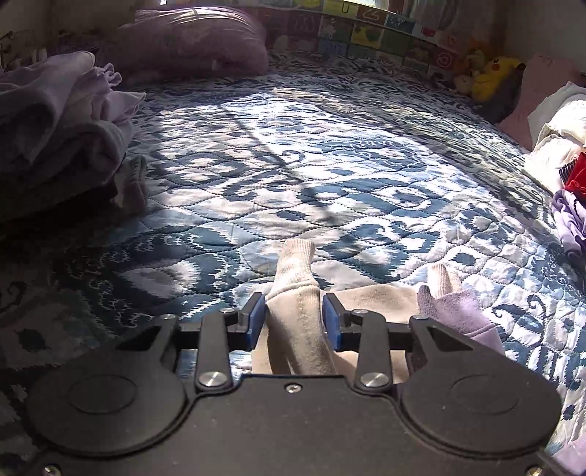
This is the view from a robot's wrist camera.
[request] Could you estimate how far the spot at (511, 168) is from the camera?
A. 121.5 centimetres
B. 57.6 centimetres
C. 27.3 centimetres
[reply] B
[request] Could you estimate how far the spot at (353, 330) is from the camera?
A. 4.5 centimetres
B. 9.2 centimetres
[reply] B
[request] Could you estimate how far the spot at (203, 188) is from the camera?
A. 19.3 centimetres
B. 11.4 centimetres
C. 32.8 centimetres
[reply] C
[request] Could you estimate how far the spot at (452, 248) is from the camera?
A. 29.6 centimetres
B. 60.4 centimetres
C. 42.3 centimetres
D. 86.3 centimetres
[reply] A
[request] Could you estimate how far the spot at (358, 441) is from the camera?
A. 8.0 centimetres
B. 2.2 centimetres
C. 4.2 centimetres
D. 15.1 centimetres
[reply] C
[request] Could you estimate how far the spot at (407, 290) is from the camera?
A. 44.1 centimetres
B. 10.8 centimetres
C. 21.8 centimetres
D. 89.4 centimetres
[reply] C
